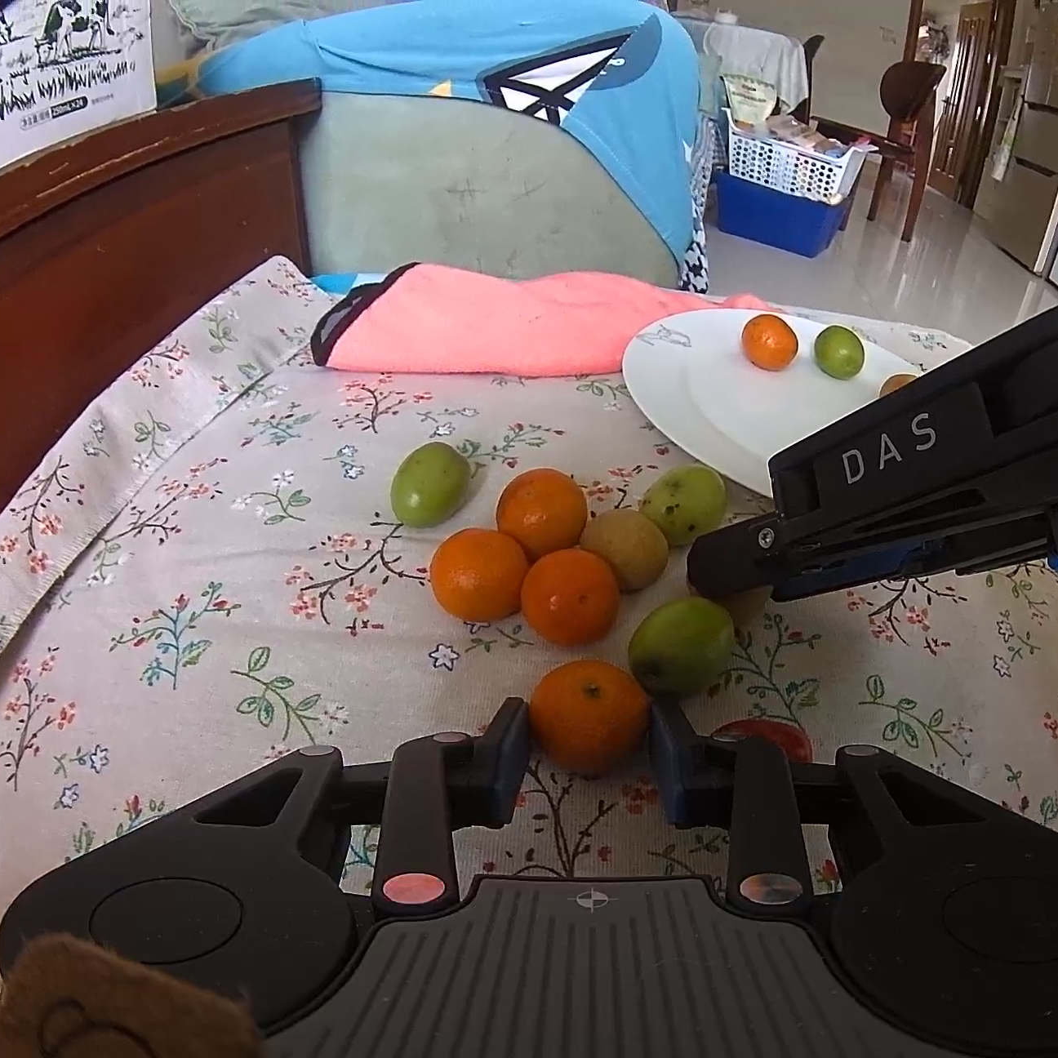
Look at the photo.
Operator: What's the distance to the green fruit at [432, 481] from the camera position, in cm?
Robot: 21.8 cm.
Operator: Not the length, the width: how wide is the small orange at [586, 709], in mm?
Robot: 28 mm.
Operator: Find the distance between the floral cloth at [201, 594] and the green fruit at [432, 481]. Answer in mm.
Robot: 101 mm.
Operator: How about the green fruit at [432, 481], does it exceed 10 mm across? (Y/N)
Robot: Y.
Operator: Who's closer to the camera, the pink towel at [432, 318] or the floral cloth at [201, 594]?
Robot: The floral cloth.
